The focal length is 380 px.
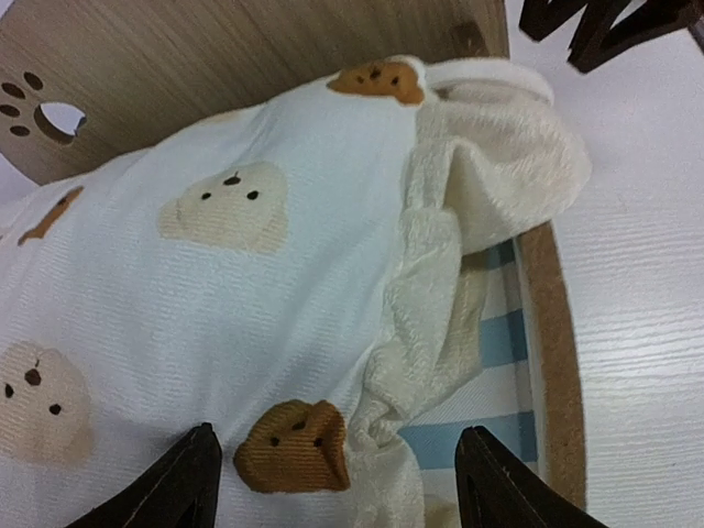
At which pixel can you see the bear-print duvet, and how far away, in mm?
[219, 275], 104 mm

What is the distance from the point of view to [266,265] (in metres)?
0.107

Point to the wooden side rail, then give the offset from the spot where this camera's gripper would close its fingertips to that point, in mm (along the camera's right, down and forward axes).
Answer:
[551,364], offset (67, -19, 11)

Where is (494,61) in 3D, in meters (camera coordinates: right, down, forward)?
(0.064, -0.083, 0.134)

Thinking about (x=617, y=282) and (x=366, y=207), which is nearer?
(x=366, y=207)

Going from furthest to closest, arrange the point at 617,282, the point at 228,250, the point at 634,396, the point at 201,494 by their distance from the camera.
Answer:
the point at 617,282 > the point at 634,396 > the point at 228,250 > the point at 201,494

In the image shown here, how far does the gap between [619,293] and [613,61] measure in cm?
21.9

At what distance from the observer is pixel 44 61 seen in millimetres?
153

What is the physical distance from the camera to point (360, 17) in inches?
6.39

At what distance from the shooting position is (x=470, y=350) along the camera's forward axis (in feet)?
0.454

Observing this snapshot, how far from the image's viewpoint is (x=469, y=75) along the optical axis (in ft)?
0.441

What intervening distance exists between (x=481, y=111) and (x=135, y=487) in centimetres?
15.5

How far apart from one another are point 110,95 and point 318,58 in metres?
0.133

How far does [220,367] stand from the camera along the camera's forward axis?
99 millimetres

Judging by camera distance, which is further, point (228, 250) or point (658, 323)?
point (658, 323)

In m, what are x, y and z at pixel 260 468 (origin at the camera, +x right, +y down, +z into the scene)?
(-0.023, 0.059, 0.092)

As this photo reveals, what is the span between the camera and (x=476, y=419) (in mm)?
132

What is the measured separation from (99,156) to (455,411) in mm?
292

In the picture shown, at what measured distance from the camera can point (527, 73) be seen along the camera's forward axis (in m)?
0.132
